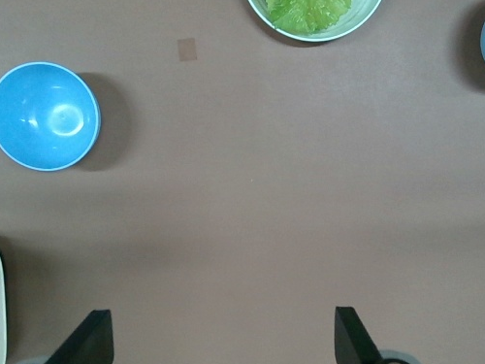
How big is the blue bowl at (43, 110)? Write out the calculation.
Real span ~ 13.3 cm
Edges: (3, 76), (82, 155)
Span in pixels = sqrt((82 - 3)**2 + (155 - 76)**2) = 112 px
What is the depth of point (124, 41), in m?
0.51
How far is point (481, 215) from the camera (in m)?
0.56
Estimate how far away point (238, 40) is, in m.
0.51
